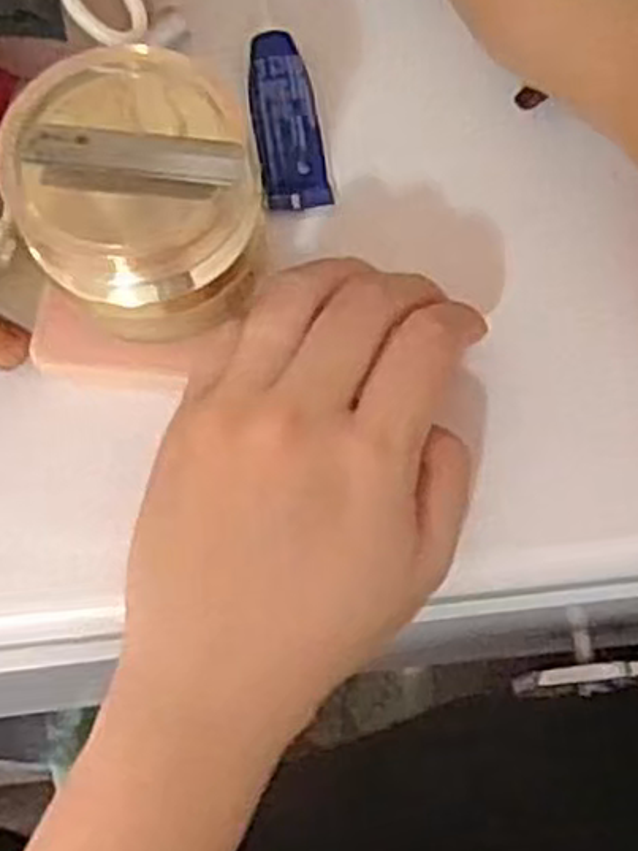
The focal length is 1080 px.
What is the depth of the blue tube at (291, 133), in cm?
37.3
